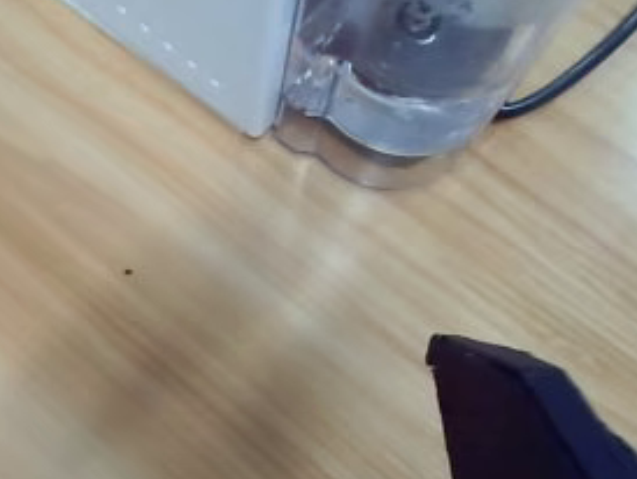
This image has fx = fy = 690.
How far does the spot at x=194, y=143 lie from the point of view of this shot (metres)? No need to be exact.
That's 0.29 metres.
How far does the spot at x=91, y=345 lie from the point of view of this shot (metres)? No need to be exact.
That's 0.25 metres.
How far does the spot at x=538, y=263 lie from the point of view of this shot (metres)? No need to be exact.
That's 0.29 metres.
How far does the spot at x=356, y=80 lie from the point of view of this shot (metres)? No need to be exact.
That's 0.25 metres.
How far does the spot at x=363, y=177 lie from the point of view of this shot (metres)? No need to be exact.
That's 0.29 metres.
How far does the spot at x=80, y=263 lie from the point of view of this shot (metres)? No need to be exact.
That's 0.26 metres.
